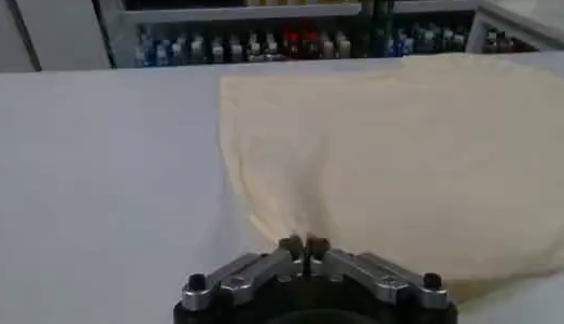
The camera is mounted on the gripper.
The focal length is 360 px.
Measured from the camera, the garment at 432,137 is 17 inches away.
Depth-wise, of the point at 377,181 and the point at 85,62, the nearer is the point at 377,181.
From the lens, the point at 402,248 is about 11 inches away.
